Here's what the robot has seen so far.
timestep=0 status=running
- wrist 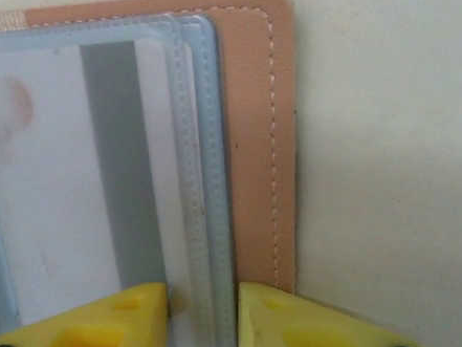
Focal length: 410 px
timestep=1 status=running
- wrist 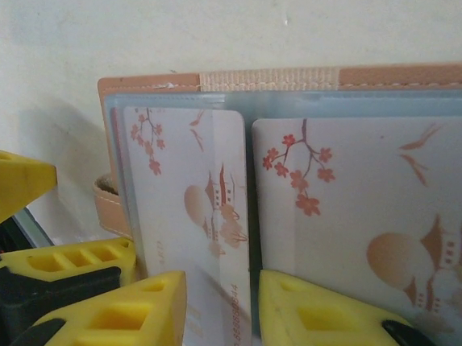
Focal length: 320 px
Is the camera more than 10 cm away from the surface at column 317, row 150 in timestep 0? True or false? false
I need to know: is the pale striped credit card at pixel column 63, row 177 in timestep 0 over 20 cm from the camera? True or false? false
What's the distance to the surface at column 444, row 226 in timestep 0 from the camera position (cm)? 8 cm
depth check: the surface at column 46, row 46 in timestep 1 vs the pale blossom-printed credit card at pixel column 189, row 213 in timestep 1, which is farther the surface at column 46, row 46 in timestep 1
